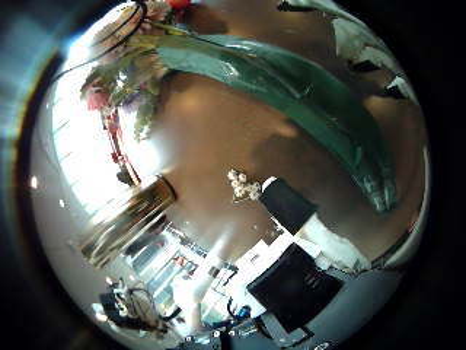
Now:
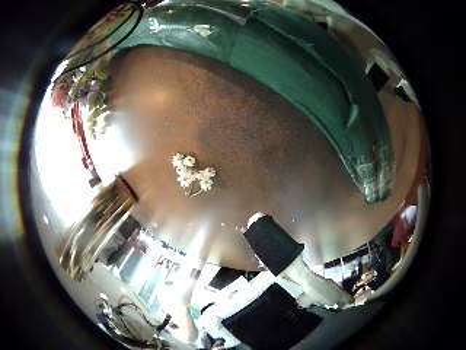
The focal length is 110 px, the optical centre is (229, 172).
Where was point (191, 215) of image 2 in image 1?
[229, 217]
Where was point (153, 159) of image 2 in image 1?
[205, 170]
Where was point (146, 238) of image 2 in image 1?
[167, 233]
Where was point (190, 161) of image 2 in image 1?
[243, 177]
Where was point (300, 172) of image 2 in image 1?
[324, 192]
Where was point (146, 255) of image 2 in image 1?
[162, 249]
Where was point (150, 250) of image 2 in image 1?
[167, 244]
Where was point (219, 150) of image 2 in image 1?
[266, 172]
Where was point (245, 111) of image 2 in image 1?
[290, 147]
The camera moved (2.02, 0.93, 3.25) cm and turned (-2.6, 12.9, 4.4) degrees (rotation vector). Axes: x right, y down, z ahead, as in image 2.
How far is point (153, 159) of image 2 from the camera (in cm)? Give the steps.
Match in image 1: (205, 170)
Lens distortion: too large to triangulate
Depth ~ 11.3 cm
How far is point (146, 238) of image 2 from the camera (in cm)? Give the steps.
Match in image 1: (167, 233)
Lens distortion: too large to triangulate
Depth ~ 346.4 cm
